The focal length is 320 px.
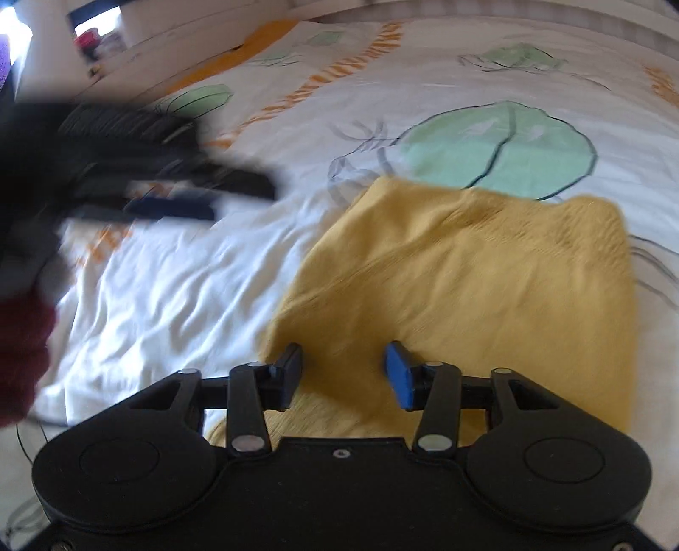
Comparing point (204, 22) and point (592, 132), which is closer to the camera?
point (592, 132)

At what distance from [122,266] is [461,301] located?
1.180ft

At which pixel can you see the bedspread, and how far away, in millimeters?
(169, 288), 256 millimeters

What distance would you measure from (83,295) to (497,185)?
1.489 feet

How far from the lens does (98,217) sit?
0.127 m

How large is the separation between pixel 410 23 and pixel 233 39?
2.006 ft

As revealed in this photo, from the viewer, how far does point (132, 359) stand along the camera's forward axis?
0.199m

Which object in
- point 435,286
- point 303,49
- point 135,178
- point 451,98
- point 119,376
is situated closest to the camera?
point 135,178

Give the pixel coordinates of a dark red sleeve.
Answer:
[21, 356]

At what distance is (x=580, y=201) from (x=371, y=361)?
0.557ft

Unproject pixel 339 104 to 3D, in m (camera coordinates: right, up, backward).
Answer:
(-0.007, 0.291, -0.477)

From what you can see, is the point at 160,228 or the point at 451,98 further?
the point at 451,98

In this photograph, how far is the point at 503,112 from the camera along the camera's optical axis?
34.7cm

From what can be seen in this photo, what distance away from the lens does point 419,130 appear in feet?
1.172

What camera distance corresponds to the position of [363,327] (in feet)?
0.486

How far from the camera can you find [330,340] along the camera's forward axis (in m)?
0.145

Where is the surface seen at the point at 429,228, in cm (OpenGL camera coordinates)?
(5.4, 3.1, -19.2)

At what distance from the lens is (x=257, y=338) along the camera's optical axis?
0.658 feet

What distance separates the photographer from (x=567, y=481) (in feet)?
0.123
